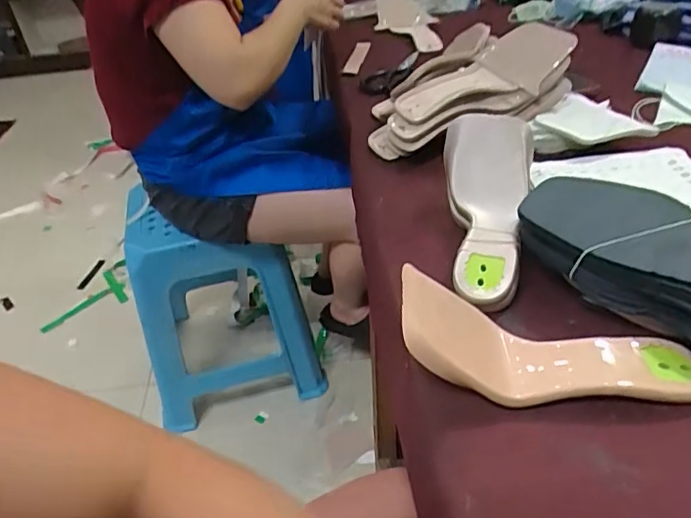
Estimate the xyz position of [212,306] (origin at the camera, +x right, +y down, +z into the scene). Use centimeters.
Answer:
(-36.4, 13.1, 152.5)

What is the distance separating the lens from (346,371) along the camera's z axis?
4.414 ft

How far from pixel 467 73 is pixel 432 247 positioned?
0.28 metres

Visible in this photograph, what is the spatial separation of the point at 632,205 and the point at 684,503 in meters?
0.25

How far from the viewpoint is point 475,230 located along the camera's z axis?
0.53m

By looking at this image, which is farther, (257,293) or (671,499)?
(257,293)

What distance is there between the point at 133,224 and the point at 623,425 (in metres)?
0.93

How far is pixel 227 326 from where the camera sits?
1.51 meters

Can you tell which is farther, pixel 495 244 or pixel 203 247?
pixel 203 247

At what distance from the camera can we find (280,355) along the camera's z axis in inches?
49.44

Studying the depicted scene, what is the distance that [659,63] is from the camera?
3.013 feet

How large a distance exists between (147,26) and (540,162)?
54.7 cm

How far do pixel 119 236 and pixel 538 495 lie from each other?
1.73m

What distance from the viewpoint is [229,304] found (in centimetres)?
154.7

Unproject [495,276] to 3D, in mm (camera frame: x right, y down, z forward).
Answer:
(134, 15, 497)

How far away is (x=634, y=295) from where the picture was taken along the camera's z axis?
0.45 meters

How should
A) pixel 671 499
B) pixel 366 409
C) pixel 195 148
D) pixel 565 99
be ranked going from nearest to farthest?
1. pixel 671 499
2. pixel 565 99
3. pixel 195 148
4. pixel 366 409

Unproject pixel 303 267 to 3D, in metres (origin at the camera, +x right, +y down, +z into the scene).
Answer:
(-0.122, 0.025, 1.627)

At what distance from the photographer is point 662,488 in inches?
14.26

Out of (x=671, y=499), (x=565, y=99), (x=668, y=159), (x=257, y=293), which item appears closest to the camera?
(x=671, y=499)

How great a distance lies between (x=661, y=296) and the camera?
433mm

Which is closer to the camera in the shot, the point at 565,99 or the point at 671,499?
the point at 671,499

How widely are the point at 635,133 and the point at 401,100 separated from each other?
0.959ft
